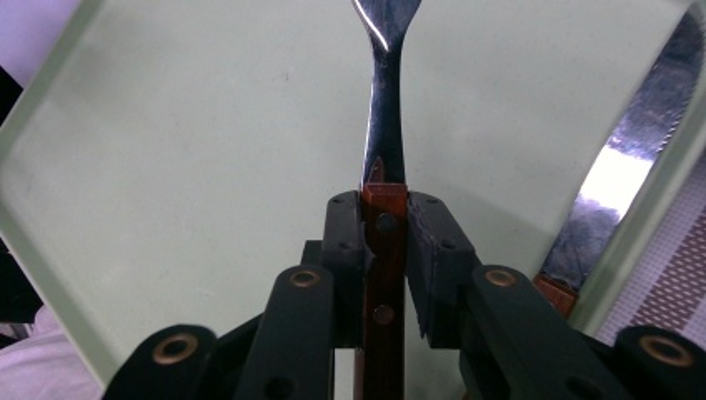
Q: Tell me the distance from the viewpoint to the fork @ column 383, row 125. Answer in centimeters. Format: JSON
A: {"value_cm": 10}
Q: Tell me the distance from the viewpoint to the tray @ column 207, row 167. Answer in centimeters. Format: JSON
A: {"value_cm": 20}
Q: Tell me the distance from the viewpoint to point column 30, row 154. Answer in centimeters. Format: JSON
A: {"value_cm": 27}
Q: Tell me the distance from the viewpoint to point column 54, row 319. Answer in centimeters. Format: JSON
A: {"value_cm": 22}
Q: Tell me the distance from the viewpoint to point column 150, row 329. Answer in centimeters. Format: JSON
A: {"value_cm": 19}
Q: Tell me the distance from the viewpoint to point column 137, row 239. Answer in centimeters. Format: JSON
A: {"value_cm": 21}
